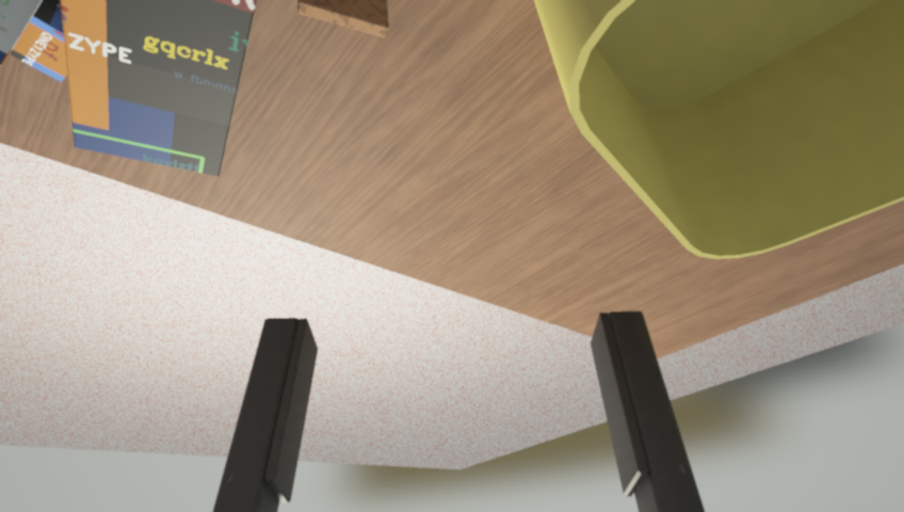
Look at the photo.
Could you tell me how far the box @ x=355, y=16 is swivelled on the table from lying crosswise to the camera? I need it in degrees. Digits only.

23

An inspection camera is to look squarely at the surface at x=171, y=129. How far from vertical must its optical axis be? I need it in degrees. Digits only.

0

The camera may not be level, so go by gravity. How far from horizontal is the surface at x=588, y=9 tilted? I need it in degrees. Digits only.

90

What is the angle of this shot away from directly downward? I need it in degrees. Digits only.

58

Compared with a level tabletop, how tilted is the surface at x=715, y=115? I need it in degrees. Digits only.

90

